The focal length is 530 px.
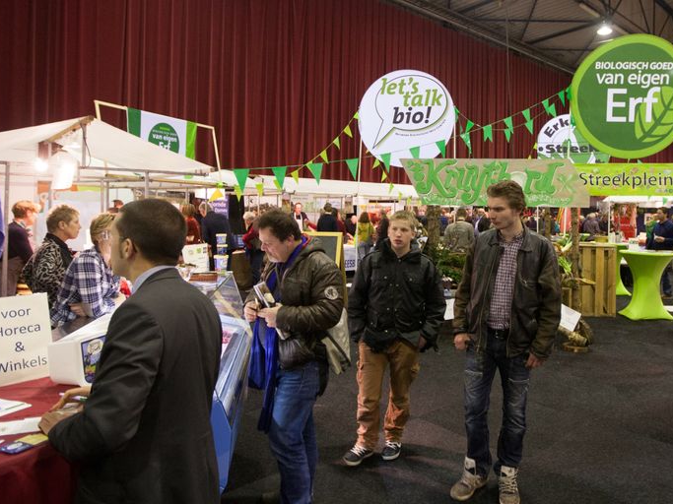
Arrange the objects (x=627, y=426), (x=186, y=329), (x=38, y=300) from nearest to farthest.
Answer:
(x=186, y=329), (x=38, y=300), (x=627, y=426)

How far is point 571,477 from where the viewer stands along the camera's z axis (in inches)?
110

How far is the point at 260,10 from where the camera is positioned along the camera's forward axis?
415 inches

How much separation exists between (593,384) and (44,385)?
13.5 feet

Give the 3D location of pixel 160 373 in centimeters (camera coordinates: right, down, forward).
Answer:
(-39, 27, 116)

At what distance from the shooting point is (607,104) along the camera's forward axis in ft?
16.1

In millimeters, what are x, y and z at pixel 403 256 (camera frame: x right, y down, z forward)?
(366, 24, 2890)

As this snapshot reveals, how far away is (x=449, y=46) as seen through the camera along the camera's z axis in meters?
14.9

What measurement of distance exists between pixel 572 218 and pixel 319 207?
6140 mm

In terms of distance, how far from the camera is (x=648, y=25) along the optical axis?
15500 millimetres

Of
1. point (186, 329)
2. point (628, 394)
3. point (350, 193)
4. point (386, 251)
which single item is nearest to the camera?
point (186, 329)

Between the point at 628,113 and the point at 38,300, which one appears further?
the point at 628,113

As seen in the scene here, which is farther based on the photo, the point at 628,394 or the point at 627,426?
the point at 628,394

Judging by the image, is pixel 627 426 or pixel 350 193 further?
pixel 350 193

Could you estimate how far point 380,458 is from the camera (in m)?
2.98

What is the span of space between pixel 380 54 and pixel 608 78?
29.3ft

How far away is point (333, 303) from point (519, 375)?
996 mm

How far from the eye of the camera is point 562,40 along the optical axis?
1691 cm

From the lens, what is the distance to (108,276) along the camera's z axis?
114 inches

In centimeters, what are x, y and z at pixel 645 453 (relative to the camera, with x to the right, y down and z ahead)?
(181, 118, 311)

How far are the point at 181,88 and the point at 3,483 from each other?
9303mm

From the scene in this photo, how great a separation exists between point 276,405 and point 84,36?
810 centimetres

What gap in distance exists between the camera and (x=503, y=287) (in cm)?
247
